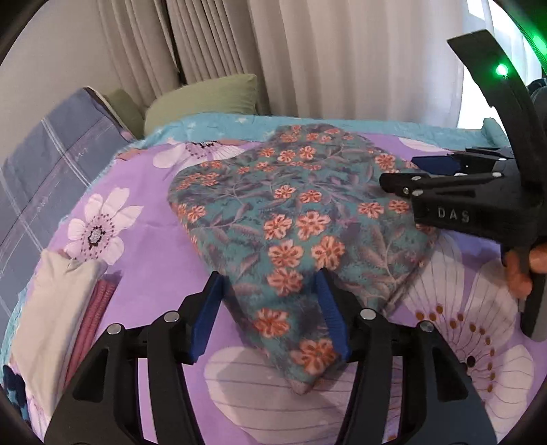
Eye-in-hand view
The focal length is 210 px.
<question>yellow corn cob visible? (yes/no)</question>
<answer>No.</answer>
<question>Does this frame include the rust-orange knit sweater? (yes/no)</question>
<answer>No.</answer>
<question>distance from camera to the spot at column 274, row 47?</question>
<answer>About 53.0 cm.</answer>
